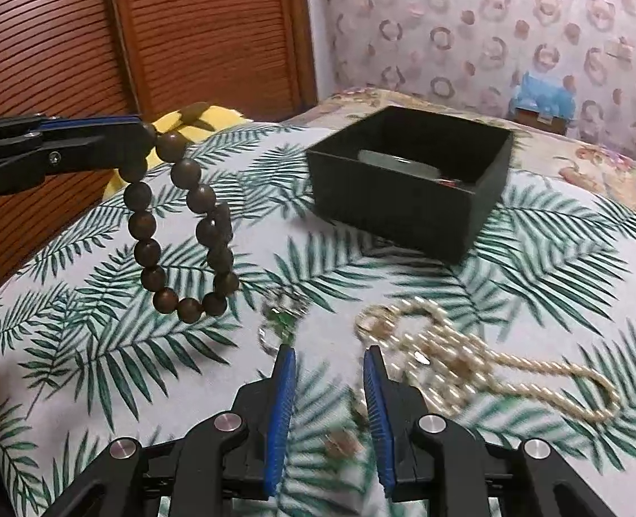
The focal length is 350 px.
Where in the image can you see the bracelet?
(184,234)

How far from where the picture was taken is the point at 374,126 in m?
0.302

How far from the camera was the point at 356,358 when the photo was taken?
176 mm

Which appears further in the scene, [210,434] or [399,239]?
[399,239]

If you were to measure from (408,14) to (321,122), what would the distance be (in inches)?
48.91

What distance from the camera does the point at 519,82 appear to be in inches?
61.79

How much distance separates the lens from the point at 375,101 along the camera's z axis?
131.5 cm

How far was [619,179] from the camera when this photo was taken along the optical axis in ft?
2.673

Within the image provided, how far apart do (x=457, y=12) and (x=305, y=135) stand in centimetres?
184.7

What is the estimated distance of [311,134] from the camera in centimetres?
41.5

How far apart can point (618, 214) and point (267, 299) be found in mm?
317

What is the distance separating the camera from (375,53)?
6.362ft

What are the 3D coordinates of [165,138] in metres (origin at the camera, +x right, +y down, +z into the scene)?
(-0.063, -0.049, 0.127)

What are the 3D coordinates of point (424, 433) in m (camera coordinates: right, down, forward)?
(0.025, 0.041, 0.072)

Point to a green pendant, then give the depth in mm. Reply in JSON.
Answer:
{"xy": [280, 321], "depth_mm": 202}

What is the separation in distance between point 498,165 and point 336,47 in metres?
2.299

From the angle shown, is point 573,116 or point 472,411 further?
point 573,116

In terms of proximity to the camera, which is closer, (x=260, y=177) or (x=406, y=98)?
(x=260, y=177)

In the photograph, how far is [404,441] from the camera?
0.074 metres

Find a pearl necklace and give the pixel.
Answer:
(472, 364)
